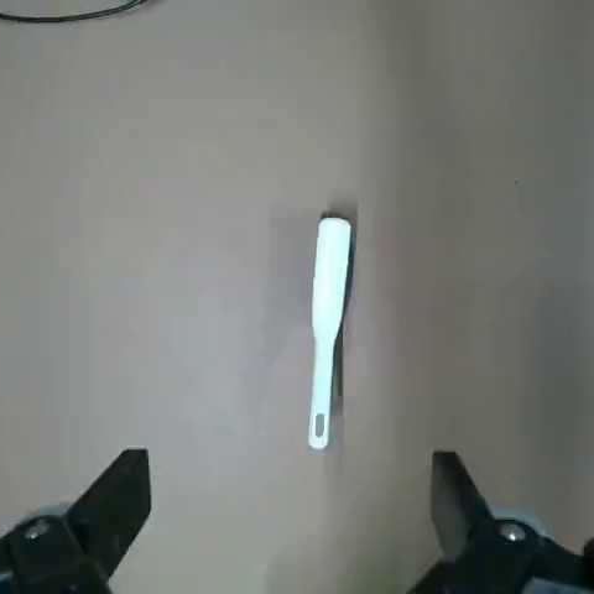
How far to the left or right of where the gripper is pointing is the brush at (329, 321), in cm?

Right by 1.4 cm.

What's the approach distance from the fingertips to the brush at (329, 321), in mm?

426 mm.

